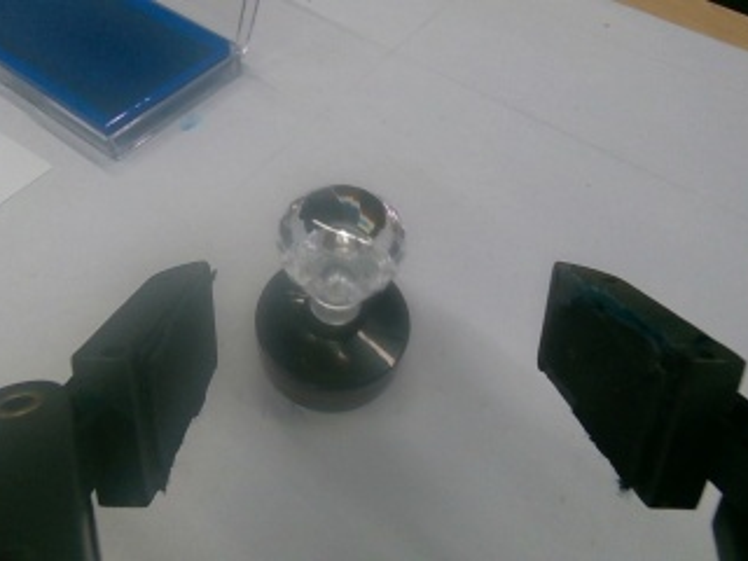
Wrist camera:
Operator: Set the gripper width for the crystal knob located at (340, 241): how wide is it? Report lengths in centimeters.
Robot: 3.3 cm
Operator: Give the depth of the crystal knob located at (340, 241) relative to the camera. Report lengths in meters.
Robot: 0.130 m
